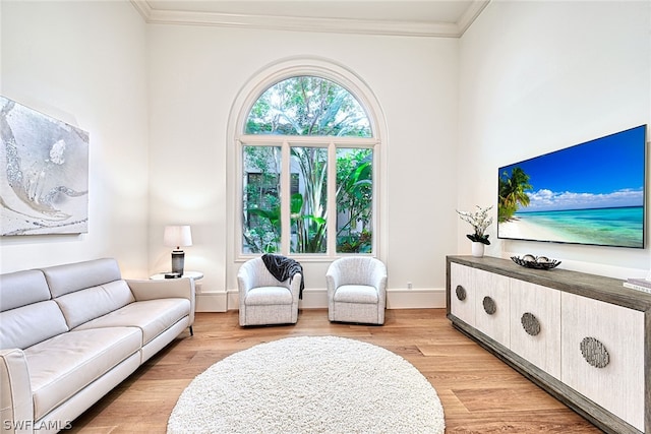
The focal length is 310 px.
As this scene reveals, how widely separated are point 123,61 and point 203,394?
3.72 m

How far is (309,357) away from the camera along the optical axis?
2703 mm

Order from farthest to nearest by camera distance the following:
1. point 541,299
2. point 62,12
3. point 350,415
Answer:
1. point 62,12
2. point 541,299
3. point 350,415

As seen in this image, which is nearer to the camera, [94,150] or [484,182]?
[94,150]

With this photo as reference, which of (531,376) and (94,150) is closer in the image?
(531,376)

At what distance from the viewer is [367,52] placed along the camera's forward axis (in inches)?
171

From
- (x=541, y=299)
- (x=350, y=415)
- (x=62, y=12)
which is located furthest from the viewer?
(x=62, y=12)

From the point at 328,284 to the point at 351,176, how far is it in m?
1.67

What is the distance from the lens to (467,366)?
2.62 m

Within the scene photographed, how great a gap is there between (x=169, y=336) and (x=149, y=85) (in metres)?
3.30

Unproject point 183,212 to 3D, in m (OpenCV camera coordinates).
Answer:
(-1.93, -0.06, 4.16)

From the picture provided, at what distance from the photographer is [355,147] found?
14.9 ft

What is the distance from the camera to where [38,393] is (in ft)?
4.88

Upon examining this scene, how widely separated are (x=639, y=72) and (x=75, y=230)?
4.56 meters

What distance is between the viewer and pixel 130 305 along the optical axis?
294cm

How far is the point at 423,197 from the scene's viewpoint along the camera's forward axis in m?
4.39

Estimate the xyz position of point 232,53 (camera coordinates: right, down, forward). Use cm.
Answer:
(-128, -225, 421)

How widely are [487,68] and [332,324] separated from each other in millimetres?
3670

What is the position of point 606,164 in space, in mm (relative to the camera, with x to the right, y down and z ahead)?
(2013, -379, 2191)

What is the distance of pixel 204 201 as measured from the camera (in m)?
4.18

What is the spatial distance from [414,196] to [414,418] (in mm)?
3019

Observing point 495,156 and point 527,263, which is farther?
point 495,156

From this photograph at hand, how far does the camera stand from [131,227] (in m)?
3.75
